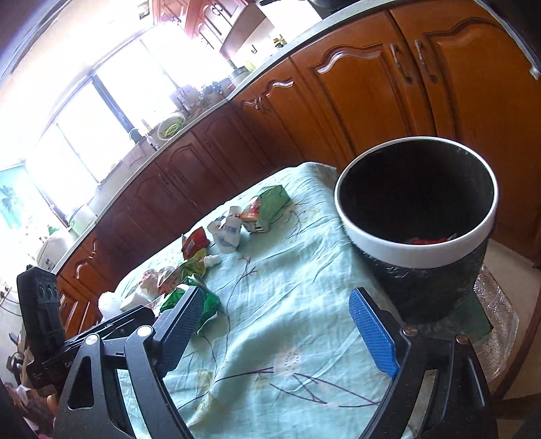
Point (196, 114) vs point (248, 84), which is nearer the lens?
Point (248, 84).
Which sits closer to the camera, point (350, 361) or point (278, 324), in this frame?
Point (350, 361).
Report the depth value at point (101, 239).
117.1 cm.
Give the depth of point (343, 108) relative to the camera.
62.9 cm.
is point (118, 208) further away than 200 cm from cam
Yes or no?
No.
